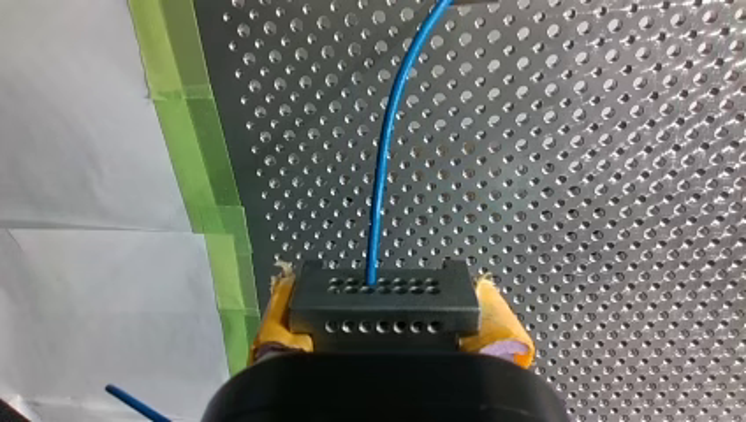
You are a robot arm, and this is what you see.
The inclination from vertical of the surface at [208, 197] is 90°.
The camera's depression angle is 64°.
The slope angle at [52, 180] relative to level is 4°.
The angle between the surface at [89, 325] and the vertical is 84°.
